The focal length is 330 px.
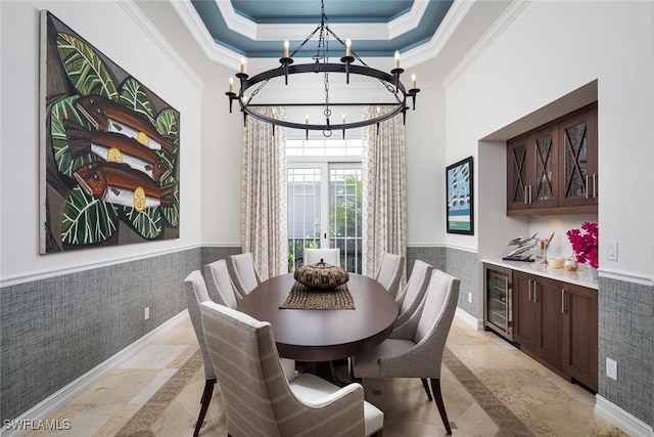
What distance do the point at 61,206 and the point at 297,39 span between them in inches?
115

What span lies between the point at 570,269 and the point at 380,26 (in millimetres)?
3075

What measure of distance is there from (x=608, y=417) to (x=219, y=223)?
436cm

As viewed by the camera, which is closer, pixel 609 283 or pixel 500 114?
pixel 609 283

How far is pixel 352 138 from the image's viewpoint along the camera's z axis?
481cm

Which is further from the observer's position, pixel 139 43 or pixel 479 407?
pixel 139 43

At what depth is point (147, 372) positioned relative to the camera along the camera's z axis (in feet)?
8.86

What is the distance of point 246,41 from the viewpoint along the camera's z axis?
151 inches

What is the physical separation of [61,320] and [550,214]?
12.7ft

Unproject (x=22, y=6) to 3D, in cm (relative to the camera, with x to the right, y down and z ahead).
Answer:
(-174, -121, 191)

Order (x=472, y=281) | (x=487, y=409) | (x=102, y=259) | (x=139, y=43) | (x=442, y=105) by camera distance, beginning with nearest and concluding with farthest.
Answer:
(x=487, y=409) < (x=102, y=259) < (x=139, y=43) < (x=472, y=281) < (x=442, y=105)

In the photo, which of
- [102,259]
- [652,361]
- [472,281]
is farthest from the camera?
[472,281]

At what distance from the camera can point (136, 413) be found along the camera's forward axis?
2.10 metres

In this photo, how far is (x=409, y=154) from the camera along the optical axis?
4.68m

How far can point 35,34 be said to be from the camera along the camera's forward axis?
1.99 metres

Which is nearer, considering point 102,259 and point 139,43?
point 102,259

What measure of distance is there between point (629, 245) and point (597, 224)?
2.66 feet

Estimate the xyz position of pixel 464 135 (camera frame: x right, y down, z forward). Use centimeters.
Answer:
(169, -102, 410)

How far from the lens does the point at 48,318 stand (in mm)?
2078

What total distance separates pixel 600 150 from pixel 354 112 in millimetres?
3056

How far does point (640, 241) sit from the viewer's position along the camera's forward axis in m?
1.88

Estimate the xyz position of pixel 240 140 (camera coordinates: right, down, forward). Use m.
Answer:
(-1.22, -1.10, 4.72)

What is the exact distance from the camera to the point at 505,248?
12.2 ft
